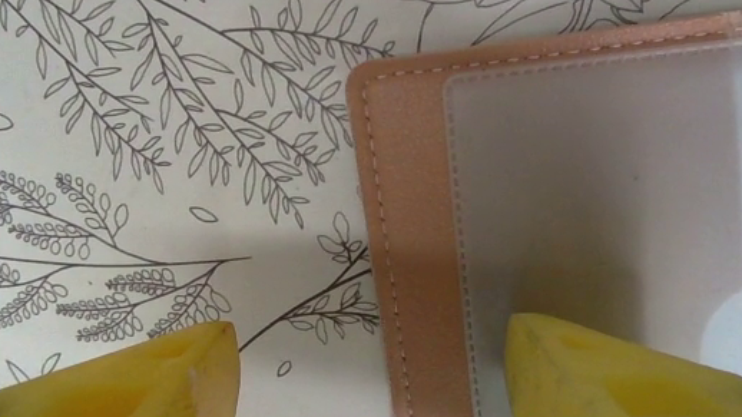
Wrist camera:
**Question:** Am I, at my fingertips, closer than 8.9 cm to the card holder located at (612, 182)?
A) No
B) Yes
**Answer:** B

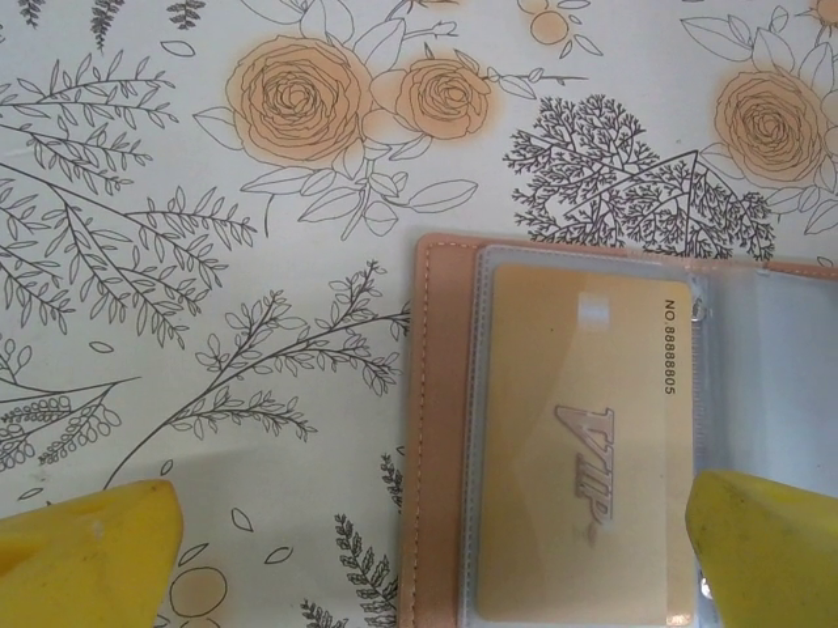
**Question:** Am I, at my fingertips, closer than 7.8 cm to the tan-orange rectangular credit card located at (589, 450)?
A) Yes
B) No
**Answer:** A

